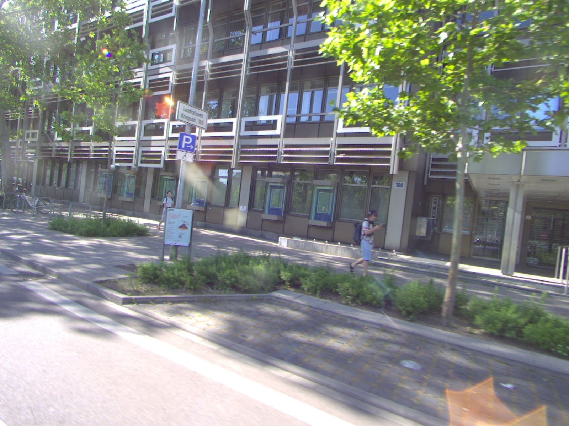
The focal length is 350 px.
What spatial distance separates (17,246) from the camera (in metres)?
8.13

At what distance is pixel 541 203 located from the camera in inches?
548

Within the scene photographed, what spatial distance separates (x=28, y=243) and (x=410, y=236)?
12577 millimetres

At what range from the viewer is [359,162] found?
14.7m

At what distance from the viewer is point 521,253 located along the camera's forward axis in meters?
14.2

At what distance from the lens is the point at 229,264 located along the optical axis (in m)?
7.45

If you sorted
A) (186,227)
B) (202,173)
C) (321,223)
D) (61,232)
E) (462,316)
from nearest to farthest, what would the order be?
(462,316)
(186,227)
(61,232)
(321,223)
(202,173)

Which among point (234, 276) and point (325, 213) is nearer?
point (234, 276)

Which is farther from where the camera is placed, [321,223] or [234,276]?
[321,223]

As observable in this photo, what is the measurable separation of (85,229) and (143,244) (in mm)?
2211

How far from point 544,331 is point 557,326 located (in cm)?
49

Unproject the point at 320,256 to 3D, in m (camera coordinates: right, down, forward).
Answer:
(1.27, 1.49, 12.54)

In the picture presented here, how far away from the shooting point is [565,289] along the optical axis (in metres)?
9.13

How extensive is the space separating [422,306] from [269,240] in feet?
37.0

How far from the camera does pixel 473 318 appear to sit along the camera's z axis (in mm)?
5961

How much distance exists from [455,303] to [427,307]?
0.51 m

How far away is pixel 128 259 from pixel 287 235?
355 inches

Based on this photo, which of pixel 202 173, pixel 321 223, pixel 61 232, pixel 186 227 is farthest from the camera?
pixel 202 173

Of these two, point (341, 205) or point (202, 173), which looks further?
point (202, 173)

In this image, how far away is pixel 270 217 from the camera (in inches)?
642

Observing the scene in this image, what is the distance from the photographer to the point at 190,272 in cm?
706

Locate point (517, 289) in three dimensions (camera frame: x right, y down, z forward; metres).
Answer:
(6.11, 1.95, 9.35)

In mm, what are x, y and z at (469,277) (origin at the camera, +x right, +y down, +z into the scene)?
(5319, 1788, 10193)
